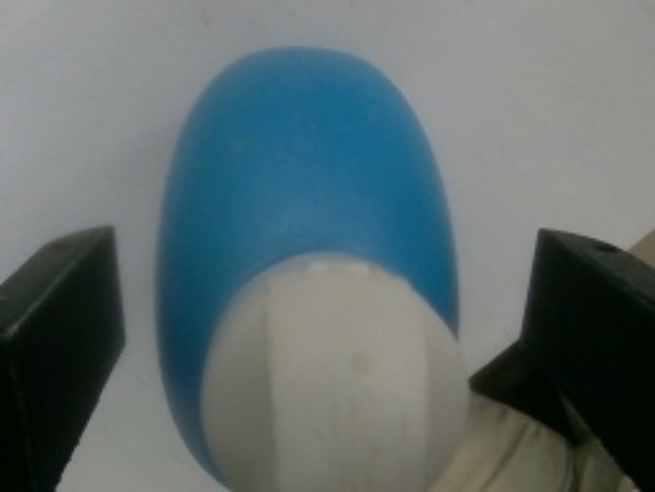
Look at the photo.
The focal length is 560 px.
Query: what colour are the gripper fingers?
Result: black
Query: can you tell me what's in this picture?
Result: a blue bottle-like object with a round white cap sits between two dark gripper fingers, against a plain pale surface with something cream-coloured at the lower right.
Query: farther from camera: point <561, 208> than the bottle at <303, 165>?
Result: Yes.
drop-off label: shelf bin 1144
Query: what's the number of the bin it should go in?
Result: it should go in bin 1144.
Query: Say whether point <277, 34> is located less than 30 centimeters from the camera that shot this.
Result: Yes.
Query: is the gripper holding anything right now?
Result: no, nothing yet
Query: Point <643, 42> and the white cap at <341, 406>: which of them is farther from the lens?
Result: point <643, 42>
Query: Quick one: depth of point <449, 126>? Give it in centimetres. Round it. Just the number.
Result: 25
